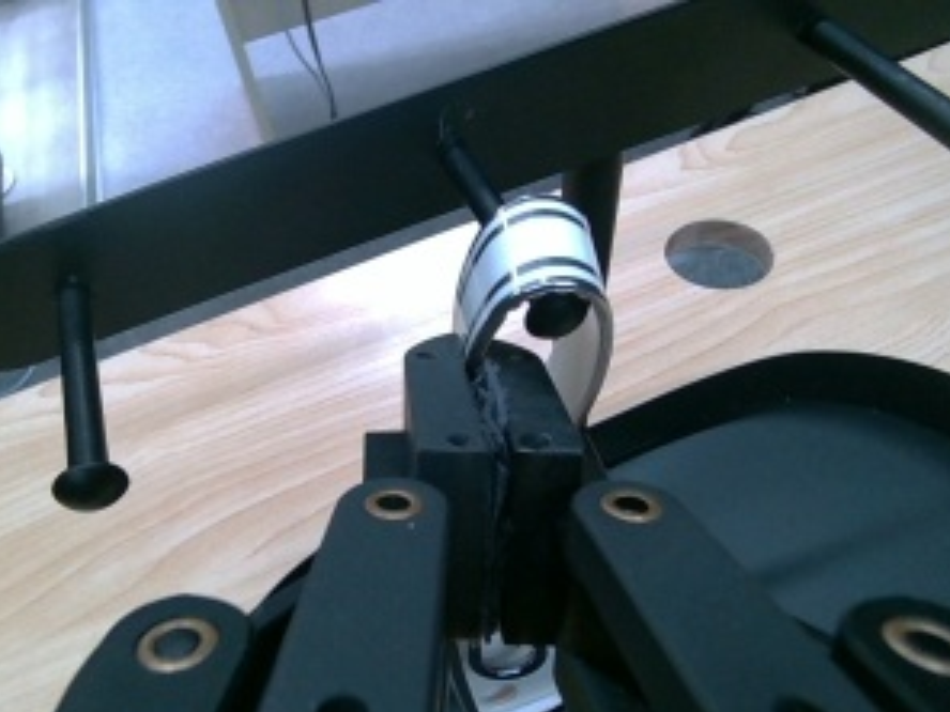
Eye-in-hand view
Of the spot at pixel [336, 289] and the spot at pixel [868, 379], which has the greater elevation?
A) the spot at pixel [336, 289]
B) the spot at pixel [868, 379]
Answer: B
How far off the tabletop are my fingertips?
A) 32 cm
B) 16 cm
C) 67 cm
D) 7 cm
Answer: B
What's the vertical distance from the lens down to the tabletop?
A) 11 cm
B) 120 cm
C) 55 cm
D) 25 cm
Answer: D
